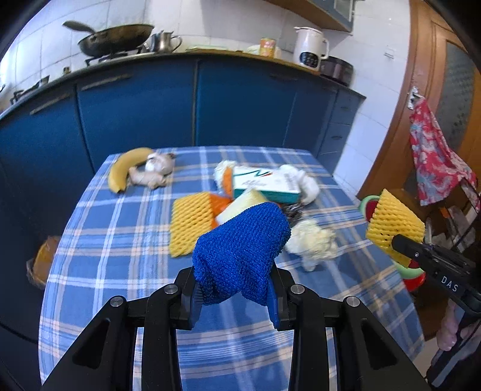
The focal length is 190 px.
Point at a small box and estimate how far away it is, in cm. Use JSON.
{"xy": [276, 185], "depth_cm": 24.3}
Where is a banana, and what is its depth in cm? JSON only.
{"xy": [136, 156], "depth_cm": 33.3}
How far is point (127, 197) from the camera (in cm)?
28.3
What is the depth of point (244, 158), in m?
0.411
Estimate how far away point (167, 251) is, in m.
0.221
